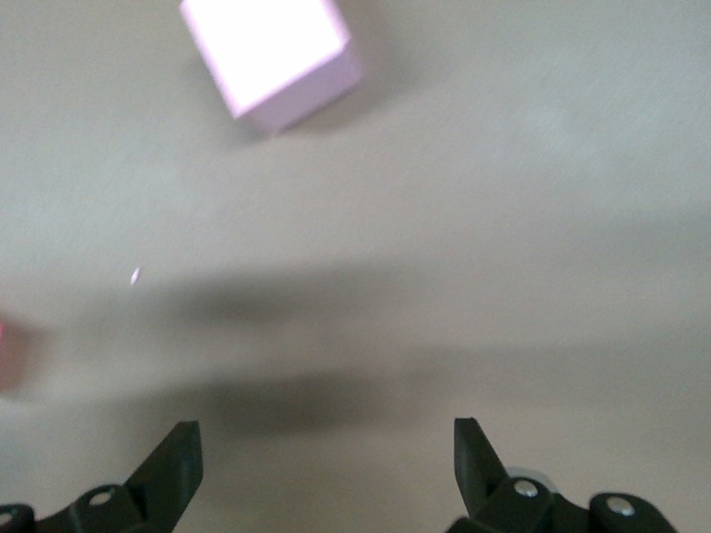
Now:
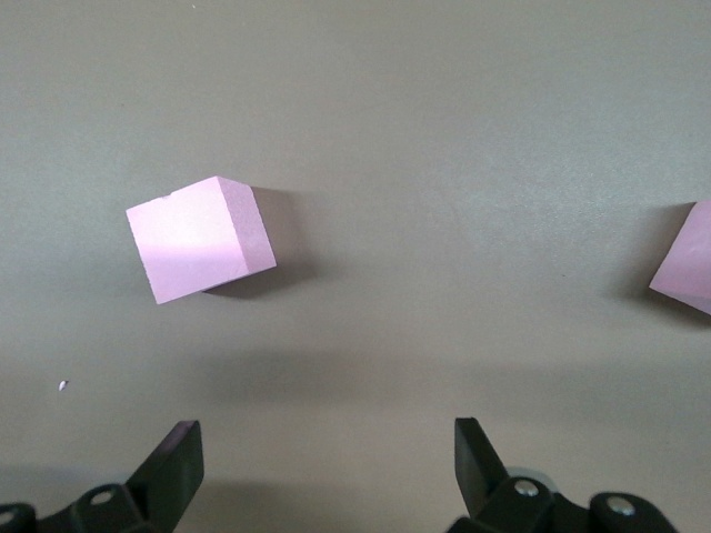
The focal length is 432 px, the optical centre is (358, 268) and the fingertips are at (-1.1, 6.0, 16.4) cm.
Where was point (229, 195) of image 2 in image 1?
out of view
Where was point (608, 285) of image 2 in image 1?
out of view
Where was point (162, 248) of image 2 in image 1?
[232, 37]
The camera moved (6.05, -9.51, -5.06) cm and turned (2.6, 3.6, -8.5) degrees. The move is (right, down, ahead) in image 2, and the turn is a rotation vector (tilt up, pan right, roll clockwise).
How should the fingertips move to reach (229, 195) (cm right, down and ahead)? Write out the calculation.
In image 1: out of view, so can't triangulate
Estimated depth ≈ 25.4 cm
Right of the camera = (x − centre x) × depth / focal length = (229 − 358) × 25.4 / 432 = -7.6 cm
Down from the camera = (y − centre y) × depth / focal length = (195 − 268) × 25.4 / 432 = -4.3 cm
Offset = (right, down, depth) − fingertips = (-7.6, -4.3, 25.4) − (-1.1, 6.0, 16.4) = (-6.5, -10.3, 9.0) cm
If I closed now, would that point be between the fingertips? no
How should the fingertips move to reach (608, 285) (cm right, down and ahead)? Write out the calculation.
In image 1: out of view, so can't triangulate
Estimated depth ≈ 28.3 cm
Right of the camera ≈ 16.6 cm
Down from the camera ≈ 1.2 cm
Offset = (right, down, depth) − fingertips = (16.6, 1.2, 28.3) − (-1.1, 6.0, 16.4) = (17.7, -4.8, 11.9) cm
If I closed now, would that point be between the fingertips? no
